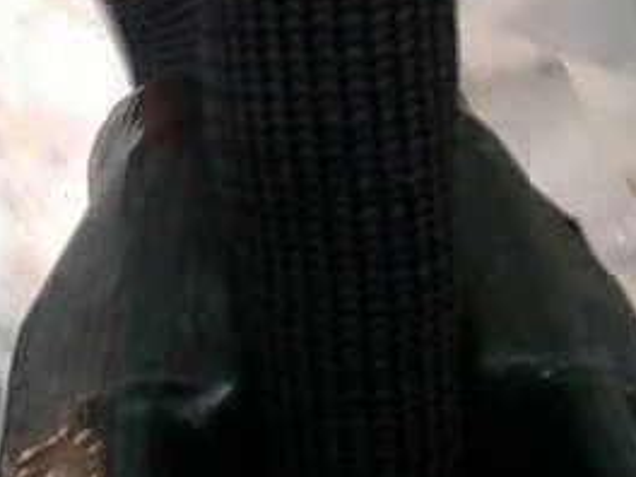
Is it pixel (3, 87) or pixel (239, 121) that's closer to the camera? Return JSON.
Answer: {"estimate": "pixel (239, 121)"}
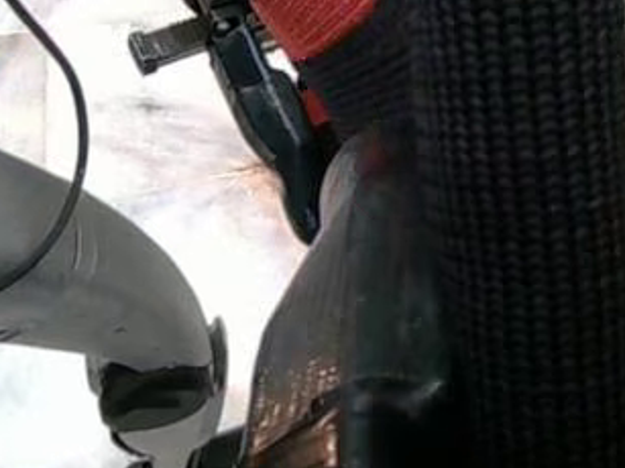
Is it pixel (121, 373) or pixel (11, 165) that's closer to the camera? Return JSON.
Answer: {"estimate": "pixel (11, 165)"}
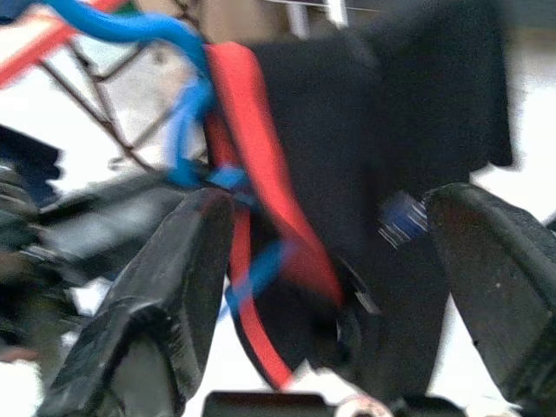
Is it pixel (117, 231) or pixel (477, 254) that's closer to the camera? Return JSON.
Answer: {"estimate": "pixel (477, 254)"}
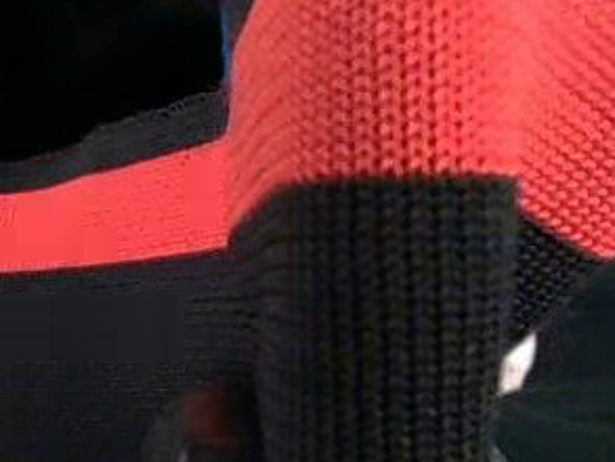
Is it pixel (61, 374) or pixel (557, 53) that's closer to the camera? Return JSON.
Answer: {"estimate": "pixel (557, 53)"}
